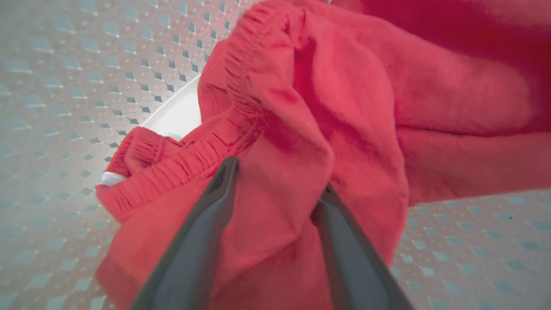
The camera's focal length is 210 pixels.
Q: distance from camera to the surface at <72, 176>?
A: 12.2 centimetres
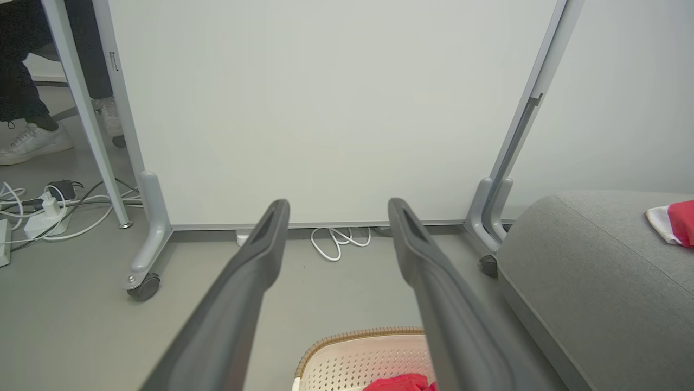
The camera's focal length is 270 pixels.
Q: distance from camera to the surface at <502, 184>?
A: 84.4 centimetres
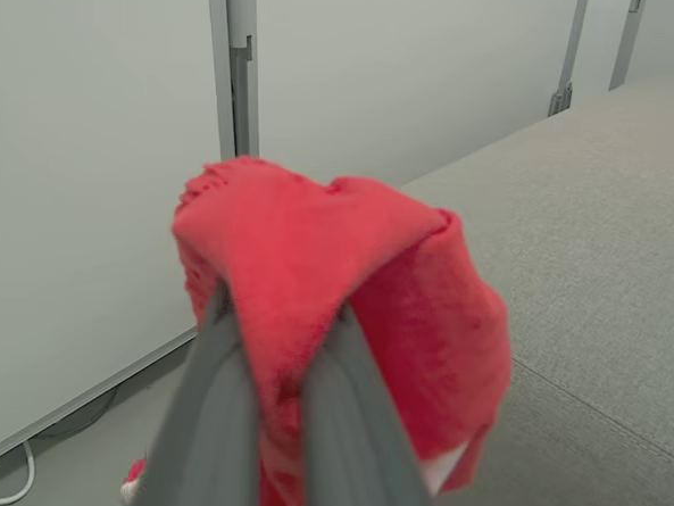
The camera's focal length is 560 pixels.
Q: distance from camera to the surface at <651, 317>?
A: 47.0 centimetres
